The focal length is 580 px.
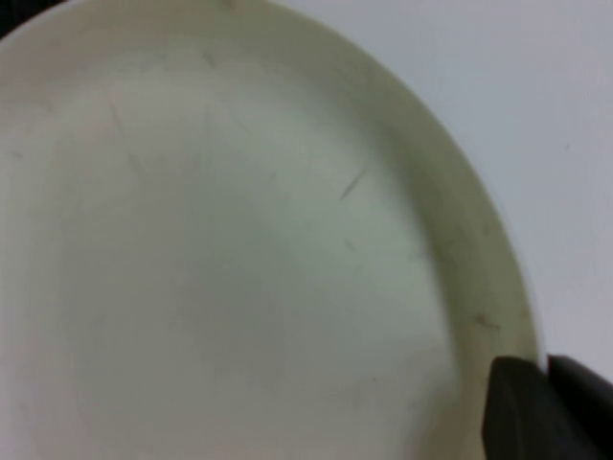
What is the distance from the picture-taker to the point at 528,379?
10.2 centimetres

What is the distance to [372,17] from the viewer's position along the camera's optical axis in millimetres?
309

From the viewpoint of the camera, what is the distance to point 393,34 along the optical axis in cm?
30.6

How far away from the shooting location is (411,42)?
304 millimetres

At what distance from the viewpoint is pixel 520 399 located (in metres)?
0.097

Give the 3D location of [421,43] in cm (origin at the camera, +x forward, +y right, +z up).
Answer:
(30.2, 6.0, 10.3)

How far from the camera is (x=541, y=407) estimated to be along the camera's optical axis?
9.3 centimetres

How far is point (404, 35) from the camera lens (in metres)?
0.305

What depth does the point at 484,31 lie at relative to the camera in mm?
293

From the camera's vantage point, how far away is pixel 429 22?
0.301 meters
